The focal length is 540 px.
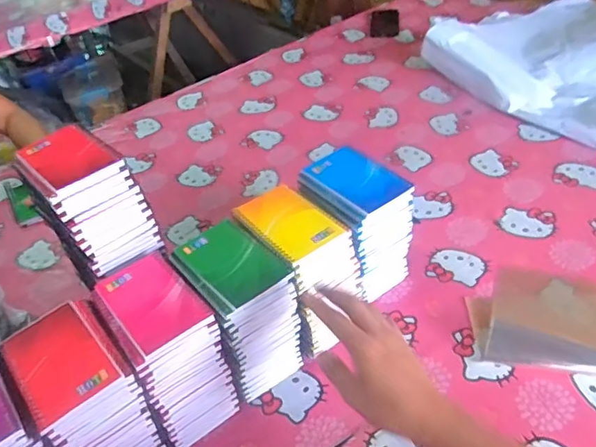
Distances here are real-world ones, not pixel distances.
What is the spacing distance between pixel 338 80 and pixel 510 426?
92.2cm

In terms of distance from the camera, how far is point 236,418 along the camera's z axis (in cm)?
67.4

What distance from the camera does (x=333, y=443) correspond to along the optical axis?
0.64m

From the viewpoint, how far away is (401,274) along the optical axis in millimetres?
804

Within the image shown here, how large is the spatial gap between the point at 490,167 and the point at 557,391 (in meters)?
0.47

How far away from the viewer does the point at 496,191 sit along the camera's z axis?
37.64 inches

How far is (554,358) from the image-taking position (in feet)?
2.25

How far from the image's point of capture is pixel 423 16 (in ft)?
5.46

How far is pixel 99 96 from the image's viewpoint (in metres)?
2.38

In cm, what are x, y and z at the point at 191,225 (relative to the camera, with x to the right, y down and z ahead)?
(-19.2, 0.3, 97.0)

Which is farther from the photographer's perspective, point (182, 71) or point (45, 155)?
point (182, 71)

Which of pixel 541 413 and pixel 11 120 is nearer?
pixel 541 413

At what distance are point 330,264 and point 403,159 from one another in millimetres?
477

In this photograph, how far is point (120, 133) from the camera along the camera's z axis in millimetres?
1260

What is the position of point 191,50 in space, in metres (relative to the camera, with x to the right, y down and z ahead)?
(-0.513, -0.836, 2.610)

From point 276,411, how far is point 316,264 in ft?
0.64

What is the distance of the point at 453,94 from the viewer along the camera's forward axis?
1.24m

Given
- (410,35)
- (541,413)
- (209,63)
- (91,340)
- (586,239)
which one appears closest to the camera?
(91,340)

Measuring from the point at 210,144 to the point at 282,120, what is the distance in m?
0.17

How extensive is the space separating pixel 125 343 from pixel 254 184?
0.55m

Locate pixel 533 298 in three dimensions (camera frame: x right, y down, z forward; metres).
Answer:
(0.329, 0.105, 0.767)

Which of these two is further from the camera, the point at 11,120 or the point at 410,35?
the point at 410,35

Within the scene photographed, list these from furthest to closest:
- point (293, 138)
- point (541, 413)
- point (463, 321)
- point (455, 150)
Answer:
1. point (293, 138)
2. point (455, 150)
3. point (463, 321)
4. point (541, 413)
